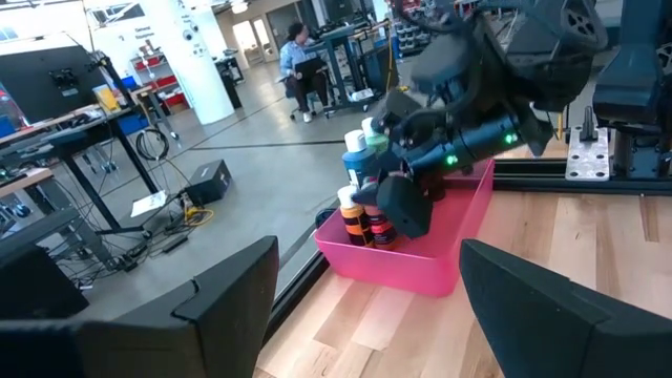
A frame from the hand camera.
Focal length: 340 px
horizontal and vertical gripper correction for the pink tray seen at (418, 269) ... right: 7.7cm; down: 15.3cm
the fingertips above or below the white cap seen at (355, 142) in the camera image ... below
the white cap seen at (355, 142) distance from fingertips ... 36.7cm
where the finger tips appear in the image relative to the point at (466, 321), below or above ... above
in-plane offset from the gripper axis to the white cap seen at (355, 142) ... right: 1.1cm; down: 4.0cm
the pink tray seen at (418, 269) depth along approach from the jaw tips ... 22.8cm
